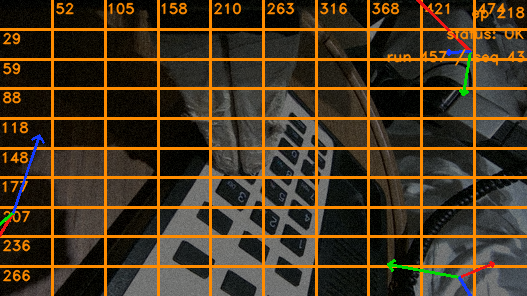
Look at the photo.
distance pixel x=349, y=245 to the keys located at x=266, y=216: 2.6 inches
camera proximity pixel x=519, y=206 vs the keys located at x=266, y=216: the keys located at x=266, y=216
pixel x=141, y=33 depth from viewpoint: 6.3 inches
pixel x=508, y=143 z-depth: 17.9 inches
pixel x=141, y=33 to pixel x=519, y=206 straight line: 31.7 inches
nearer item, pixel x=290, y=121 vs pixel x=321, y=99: pixel x=290, y=121
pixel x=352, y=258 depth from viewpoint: 6.2 inches
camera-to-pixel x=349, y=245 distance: 6.3 inches
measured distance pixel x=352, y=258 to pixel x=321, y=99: 6.0 inches
